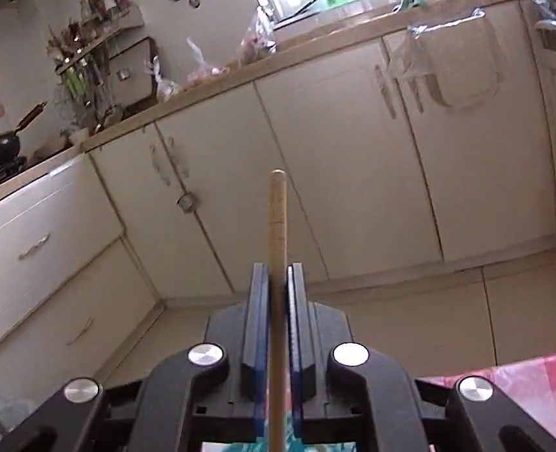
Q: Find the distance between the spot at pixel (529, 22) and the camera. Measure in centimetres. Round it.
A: It's about 72 centimetres away.
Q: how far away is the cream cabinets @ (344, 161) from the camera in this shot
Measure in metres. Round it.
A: I'd say 1.06 metres.
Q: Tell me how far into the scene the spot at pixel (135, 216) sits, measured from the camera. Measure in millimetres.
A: The spot at pixel (135, 216) sits about 1388 millimetres away.
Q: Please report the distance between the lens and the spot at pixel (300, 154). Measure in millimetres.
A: Somewhere near 1089 millimetres.
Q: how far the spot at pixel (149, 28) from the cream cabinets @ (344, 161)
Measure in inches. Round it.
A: Somewhere around 45 inches.
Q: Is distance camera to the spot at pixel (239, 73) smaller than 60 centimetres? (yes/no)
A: no
